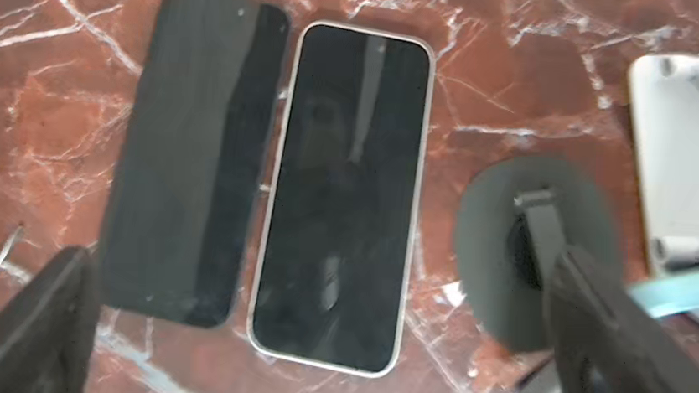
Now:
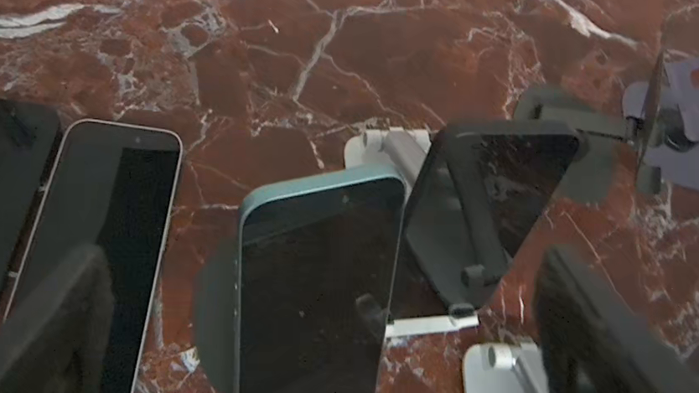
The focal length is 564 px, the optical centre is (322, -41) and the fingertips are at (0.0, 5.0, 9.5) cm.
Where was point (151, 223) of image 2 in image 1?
[405, 145]
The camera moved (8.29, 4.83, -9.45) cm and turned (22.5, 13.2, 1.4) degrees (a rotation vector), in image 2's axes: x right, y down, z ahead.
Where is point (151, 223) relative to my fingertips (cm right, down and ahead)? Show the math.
In image 1: (405, 145)
Lens distortion: small
Without the rotation = (405, 145) rotated by (-22.5, -13.2, -1.4) degrees = (286, 441)
Shift in y = 441 - 223 = 218 px
Pixels from centre = 441 - (-41) = 482 px
Depth = (focal length · move down - pixels from centre · move ahead) / shift = (564 · 4.83 - 482 · (-9.45)) / 218 = (2724.12 - (-4554.9)) / 218 = 7279.02 / 218 = 33.4 cm
Right of the camera ≈ -10.1 cm
Down from the camera ≈ 14.6 cm
Offset = (right, down, depth) - fingertips = (-10.1, 14.6, 33.4) - (0.0, 5.0, 9.5) = (-10.1, 9.6, 23.9) cm
Would the fingertips close on that exact spot? no
